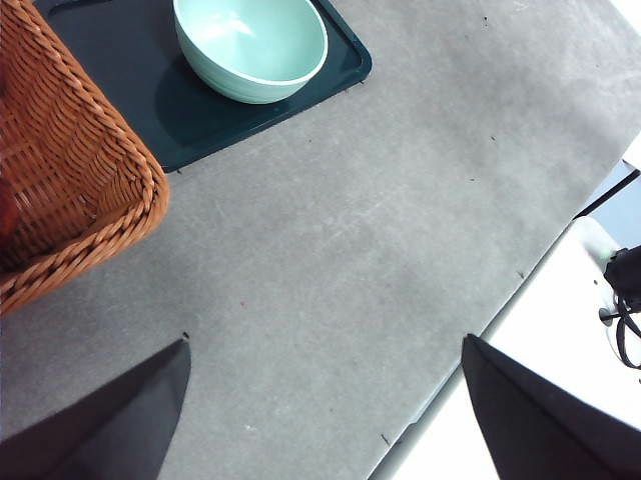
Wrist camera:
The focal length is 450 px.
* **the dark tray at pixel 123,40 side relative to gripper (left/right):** Left.
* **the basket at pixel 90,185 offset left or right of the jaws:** 15.1 cm left.
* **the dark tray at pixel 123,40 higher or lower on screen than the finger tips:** Higher.
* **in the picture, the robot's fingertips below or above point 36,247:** Below.
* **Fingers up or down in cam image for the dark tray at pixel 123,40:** Up.
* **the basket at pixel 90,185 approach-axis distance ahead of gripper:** 17.9 cm.
